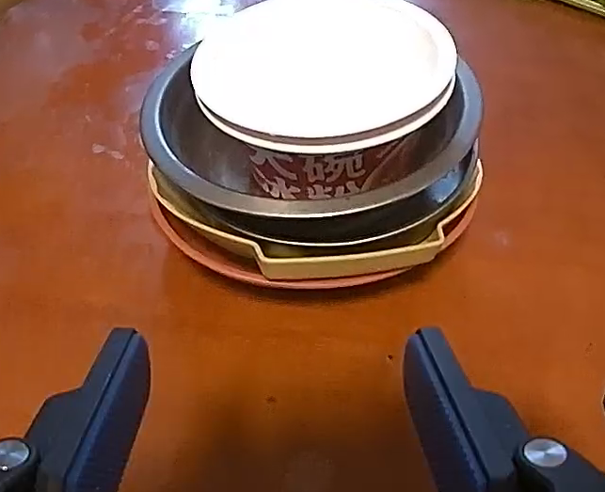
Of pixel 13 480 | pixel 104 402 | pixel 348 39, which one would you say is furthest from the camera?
pixel 348 39

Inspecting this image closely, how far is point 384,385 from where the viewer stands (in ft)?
0.736

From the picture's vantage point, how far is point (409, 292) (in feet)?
0.842

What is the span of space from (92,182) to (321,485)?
0.648 ft

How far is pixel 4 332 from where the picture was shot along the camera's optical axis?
228mm

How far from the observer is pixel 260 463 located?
19.9 cm

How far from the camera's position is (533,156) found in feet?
1.091

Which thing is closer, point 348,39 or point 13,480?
point 13,480

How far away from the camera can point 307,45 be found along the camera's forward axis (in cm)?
23.0

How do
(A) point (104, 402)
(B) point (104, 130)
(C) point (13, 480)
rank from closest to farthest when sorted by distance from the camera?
(C) point (13, 480), (A) point (104, 402), (B) point (104, 130)

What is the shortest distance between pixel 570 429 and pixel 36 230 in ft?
0.866

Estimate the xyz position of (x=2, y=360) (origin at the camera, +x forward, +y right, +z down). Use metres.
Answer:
(0.218, -0.126, 0.051)

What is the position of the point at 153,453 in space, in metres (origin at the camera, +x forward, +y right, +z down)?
(0.198, -0.053, 0.077)

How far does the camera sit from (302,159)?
0.650 feet

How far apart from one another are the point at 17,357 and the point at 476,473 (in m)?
0.203

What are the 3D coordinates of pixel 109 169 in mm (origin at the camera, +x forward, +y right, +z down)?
(304, -106, -41)

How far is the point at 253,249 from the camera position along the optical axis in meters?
0.214

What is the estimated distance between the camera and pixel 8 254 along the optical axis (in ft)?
0.848

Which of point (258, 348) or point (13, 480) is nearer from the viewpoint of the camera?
point (13, 480)

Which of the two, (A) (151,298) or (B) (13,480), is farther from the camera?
(A) (151,298)

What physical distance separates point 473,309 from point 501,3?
37.8 centimetres

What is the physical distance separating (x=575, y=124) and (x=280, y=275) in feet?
0.851
